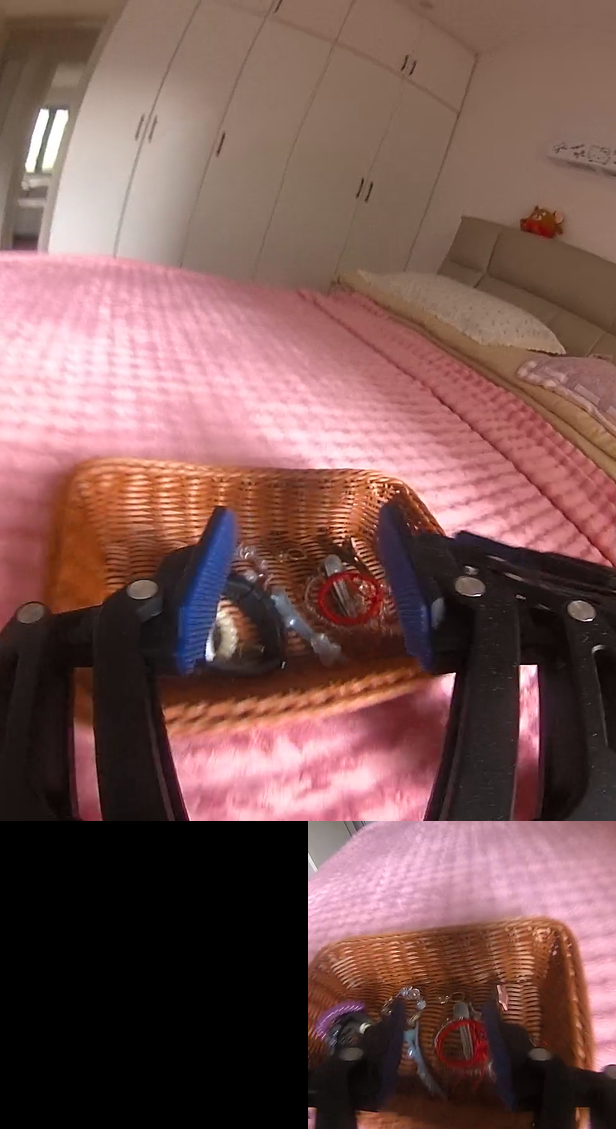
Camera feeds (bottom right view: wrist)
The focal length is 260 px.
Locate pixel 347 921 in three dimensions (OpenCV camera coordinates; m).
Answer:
(-0.215, -0.098, 0.440)

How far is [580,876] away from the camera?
358 mm

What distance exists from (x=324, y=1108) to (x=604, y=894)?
1.268 ft

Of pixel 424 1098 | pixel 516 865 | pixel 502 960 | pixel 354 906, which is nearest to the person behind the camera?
pixel 424 1098

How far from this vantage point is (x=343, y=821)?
2.217 m

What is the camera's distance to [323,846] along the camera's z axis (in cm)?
194.6

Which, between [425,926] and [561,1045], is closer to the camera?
[561,1045]

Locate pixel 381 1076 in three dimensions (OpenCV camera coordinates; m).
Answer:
(-0.024, 0.032, 0.072)

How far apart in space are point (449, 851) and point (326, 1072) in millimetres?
566

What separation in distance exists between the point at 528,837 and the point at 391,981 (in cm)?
43.5

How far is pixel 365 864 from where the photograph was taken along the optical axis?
641mm

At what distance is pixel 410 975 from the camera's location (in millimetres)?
289

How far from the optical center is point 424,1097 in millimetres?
192

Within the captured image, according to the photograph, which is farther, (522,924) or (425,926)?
(425,926)

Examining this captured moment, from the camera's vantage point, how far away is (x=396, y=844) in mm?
686

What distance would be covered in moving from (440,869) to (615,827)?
43.9cm

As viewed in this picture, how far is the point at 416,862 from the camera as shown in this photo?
54.1 centimetres

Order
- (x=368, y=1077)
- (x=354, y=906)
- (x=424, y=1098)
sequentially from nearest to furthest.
(x=368, y=1077)
(x=424, y=1098)
(x=354, y=906)

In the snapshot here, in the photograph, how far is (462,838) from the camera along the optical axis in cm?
57.9

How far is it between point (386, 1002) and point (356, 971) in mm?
72

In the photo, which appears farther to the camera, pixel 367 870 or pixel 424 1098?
pixel 367 870

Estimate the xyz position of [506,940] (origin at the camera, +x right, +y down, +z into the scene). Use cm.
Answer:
(4.3, -3.3, 24.1)

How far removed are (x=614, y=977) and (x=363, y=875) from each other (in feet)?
1.959
